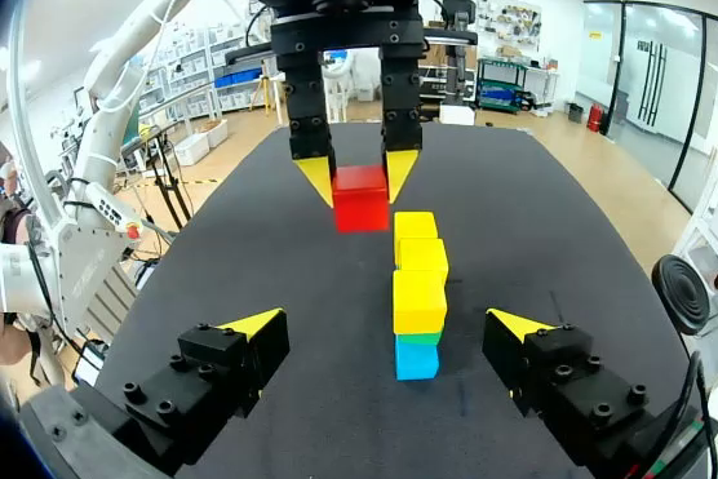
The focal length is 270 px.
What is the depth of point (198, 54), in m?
3.206
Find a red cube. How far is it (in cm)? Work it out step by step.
Location: (359, 187)
Edge pixels: (359, 167), (362, 232)
Size in pixels = sqrt((362 - 359)**2 + (232 - 167)**2) = 65 px
Actual size ~ 4.0 cm
Distance from the camera = focal length * actual size / size in pixels = 270 * 4.0 / 65 = 16.6 cm
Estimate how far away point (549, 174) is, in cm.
46.6
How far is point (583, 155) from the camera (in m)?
2.508
